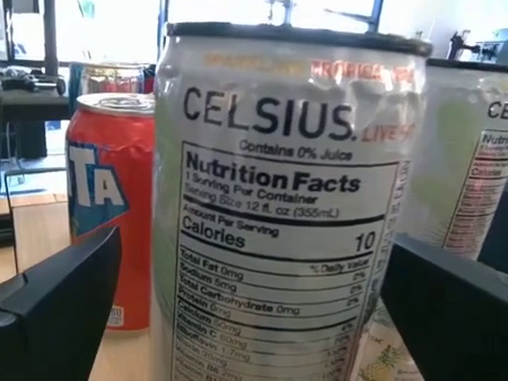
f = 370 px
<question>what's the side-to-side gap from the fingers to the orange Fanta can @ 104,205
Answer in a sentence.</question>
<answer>With respect to the gripper tips, the lateral displacement of the orange Fanta can @ 104,205 is 6.4 cm to the left.</answer>
